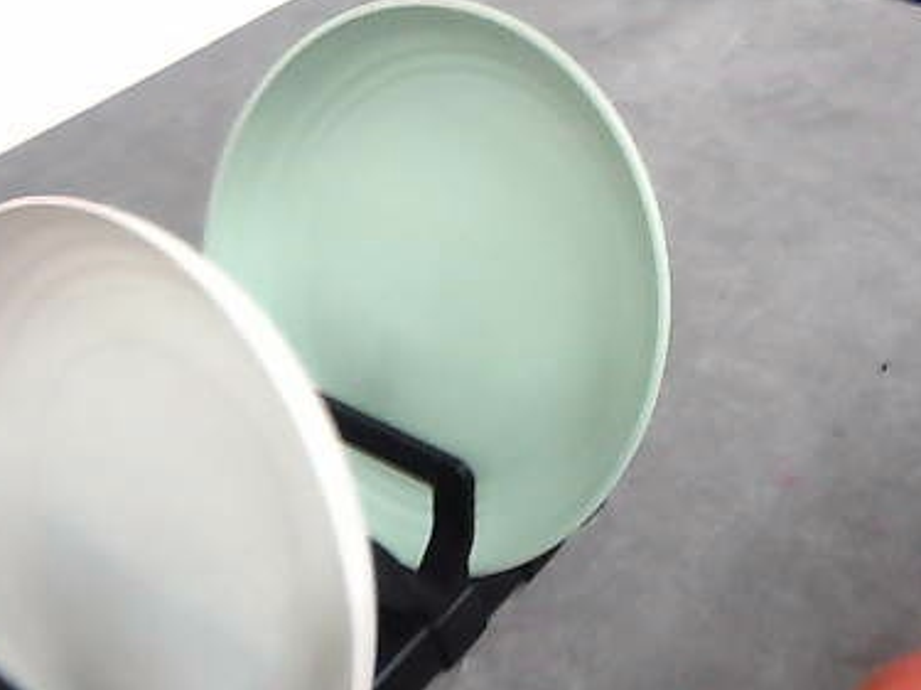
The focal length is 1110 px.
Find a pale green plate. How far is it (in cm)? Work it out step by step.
Position in the image: (435, 207)
Endpoints: (298, 44), (634, 448)
Size in the image = sqrt((634 - 298)^2 + (448 - 44)^2) = 525 px
Physical size ≈ 19.3 cm
Depth = focal length * physical size / size in the image = 1110 * 19.3 / 525 = 40.8 cm
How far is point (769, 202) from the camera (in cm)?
62.0
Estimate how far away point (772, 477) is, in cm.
46.9
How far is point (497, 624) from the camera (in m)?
0.430
